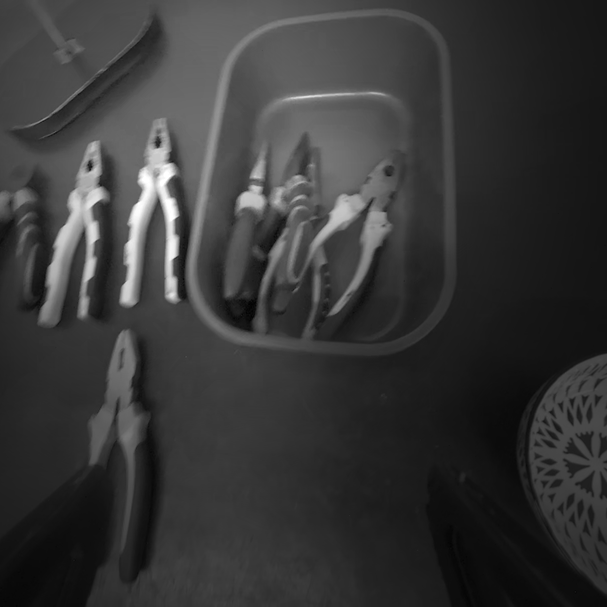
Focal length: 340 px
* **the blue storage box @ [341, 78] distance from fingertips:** 13.3 inches.
